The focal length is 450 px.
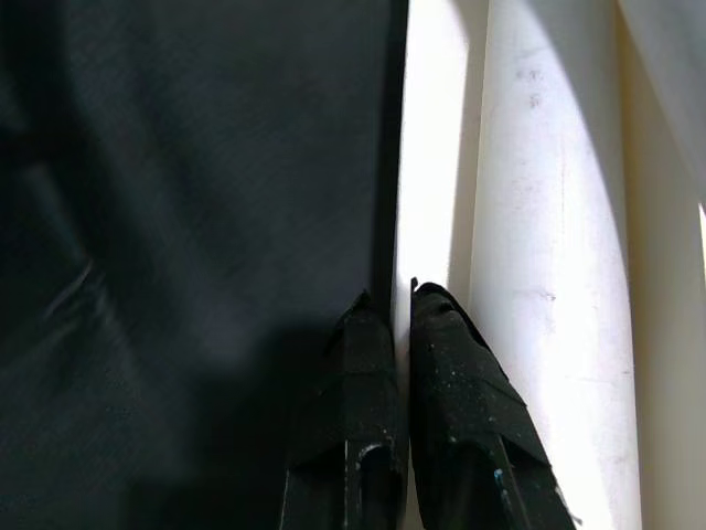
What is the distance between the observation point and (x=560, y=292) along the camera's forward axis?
9.0 centimetres

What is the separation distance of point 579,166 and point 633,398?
48mm

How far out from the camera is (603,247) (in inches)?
3.66

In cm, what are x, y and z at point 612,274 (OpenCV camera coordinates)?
(5.3, 0.3, 9.3)

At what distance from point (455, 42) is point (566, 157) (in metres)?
0.047

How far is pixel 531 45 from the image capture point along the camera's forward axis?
10.1cm

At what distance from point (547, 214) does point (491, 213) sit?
0.039 ft

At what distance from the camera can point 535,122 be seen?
98 millimetres

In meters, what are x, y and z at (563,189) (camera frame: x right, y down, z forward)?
(0.043, -0.015, 0.094)

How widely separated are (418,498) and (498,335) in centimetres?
3.6

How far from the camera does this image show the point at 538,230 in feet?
0.305

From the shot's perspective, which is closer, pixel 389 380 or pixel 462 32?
pixel 389 380

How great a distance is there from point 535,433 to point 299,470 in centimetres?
3.4

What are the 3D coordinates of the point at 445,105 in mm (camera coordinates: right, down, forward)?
(23, -40, 116)

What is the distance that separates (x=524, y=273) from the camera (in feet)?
0.302

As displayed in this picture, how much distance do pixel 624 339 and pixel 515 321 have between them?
2.3 centimetres

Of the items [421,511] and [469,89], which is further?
[469,89]

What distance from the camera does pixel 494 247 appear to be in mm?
97

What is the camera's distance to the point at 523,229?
94 millimetres

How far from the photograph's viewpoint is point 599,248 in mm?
93

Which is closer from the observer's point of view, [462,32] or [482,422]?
[482,422]
